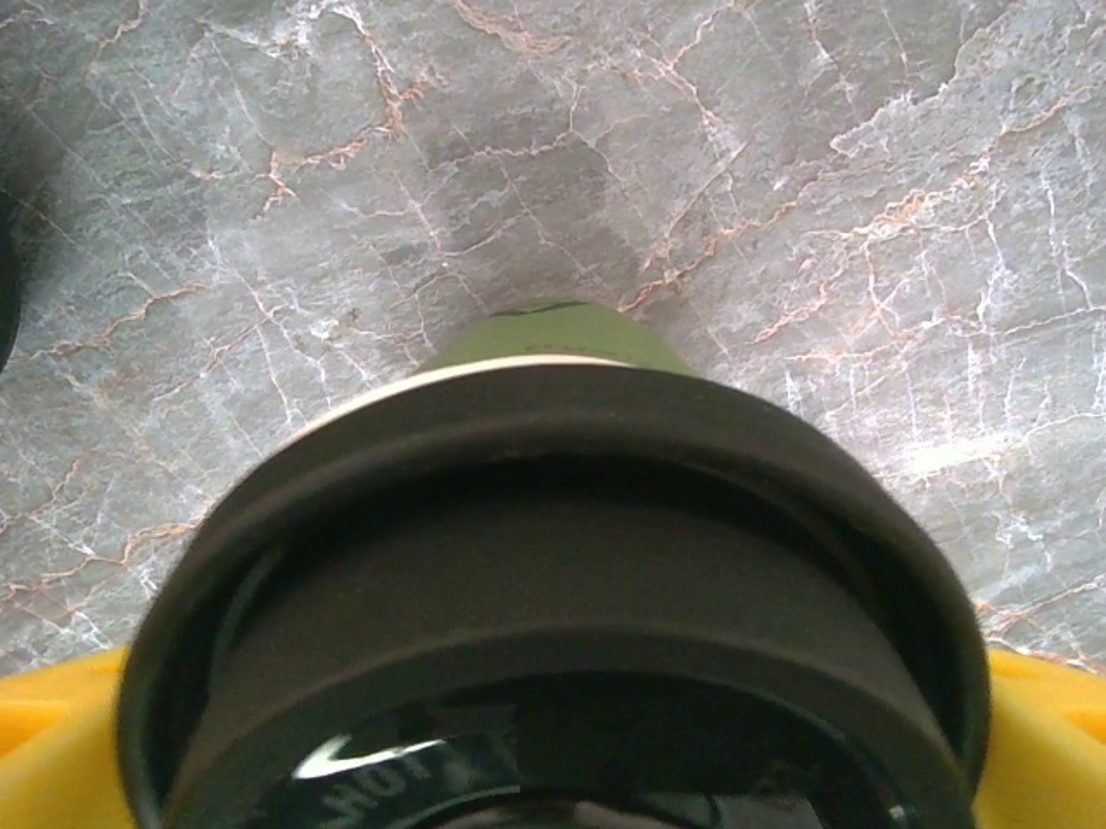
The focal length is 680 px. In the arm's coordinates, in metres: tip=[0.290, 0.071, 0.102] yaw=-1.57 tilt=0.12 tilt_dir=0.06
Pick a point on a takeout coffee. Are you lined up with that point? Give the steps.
Takeout coffee: at (553, 536)
Spot straight below the gripper: (564, 430)
Error right in the image ≈ -0.001 m
Error up in the image ≈ 0.038 m, after correcting for the viewing angle (in raw pixels, the point is below the landing spot)
Image right, in the arm's axes = (cos(yaw), sin(yaw)) = (cos(-1.57), sin(-1.57)) = (0.001, -1.000)
Image up, in the arm's axes = (-sin(yaw), cos(yaw)) = (1.000, 0.001)
Move = error right · image right + error up · image up = -0.001 · (0.001, -1.000) + 0.038 · (1.000, 0.001) = (0.038, 0.001) m
Target = tip + move = (0.290, 0.071) + (0.038, 0.001) = (0.328, 0.072) m
Length of the move = √(0.038² + 0.001²) = 0.038 m
Lined up (within 0.02 m)? 0.038 ≥ 0.02, so no
